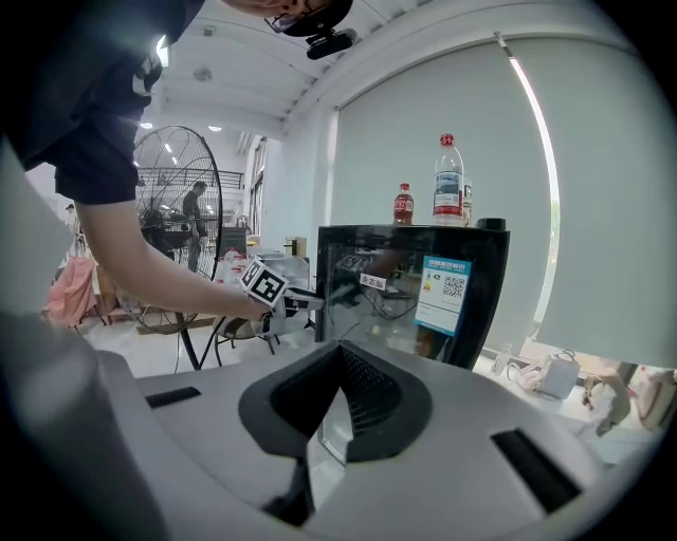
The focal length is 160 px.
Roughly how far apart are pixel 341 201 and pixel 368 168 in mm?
427

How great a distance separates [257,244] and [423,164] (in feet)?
12.217

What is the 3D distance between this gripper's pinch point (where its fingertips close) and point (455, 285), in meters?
0.186

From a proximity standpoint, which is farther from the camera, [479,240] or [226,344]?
[226,344]

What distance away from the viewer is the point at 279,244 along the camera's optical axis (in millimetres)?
2350

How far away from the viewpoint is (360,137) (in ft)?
4.210

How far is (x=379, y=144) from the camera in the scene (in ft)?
3.731

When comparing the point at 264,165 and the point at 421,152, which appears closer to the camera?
the point at 421,152

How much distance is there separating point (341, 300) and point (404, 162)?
112.5 centimetres

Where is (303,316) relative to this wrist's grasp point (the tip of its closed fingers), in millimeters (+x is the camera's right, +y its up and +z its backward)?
(-424, -530, -1575)

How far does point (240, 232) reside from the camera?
2.466 meters

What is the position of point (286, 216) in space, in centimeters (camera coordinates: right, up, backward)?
(-77.8, 65.8, -210.2)

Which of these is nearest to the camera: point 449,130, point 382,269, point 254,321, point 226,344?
point 382,269

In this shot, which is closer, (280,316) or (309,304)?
(280,316)

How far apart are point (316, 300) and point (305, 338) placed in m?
1.397

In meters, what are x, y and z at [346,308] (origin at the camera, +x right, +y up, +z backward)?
(0.010, -0.102, -0.359)

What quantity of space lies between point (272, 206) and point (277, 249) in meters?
0.834

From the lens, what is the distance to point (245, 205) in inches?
224.52

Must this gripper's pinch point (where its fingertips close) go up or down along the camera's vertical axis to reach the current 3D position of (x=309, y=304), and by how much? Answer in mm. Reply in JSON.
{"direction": "down", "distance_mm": 46}

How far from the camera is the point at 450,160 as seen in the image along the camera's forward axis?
0.264 meters

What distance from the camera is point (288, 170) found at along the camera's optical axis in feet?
6.681

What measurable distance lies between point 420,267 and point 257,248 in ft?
11.164

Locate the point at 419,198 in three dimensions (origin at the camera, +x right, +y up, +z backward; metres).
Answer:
(0.509, 0.433, -0.955)

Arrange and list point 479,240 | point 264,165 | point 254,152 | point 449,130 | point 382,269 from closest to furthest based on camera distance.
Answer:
1. point 479,240
2. point 382,269
3. point 449,130
4. point 264,165
5. point 254,152

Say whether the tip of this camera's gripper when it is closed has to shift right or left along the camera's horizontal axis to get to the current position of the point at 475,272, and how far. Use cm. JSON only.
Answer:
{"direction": "right", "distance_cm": 18.0}

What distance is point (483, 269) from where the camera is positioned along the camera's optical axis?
165 millimetres

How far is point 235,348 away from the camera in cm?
124.5
